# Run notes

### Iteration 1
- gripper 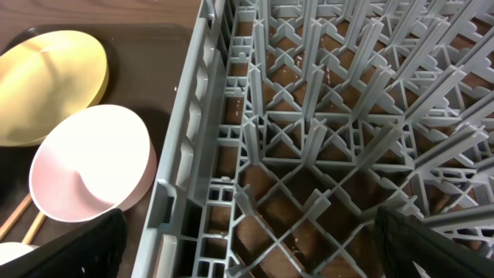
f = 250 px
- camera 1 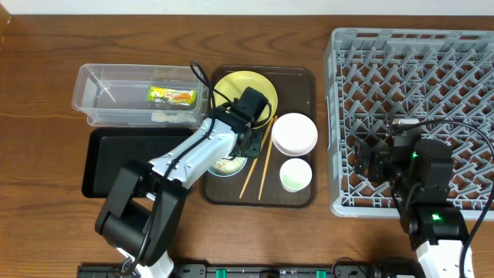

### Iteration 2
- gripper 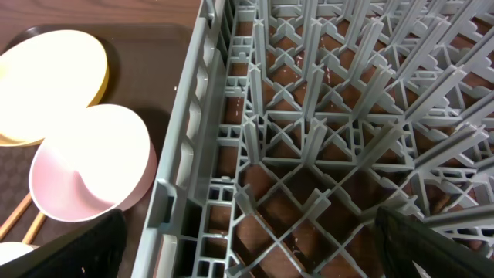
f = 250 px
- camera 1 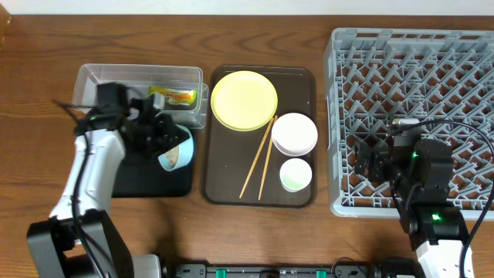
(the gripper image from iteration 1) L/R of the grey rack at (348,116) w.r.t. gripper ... right
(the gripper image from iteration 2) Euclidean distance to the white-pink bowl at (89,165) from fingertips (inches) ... 10
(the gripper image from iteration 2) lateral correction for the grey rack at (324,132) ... right
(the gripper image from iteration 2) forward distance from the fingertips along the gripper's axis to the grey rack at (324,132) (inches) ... 4
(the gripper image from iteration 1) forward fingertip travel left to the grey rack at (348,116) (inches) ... 7
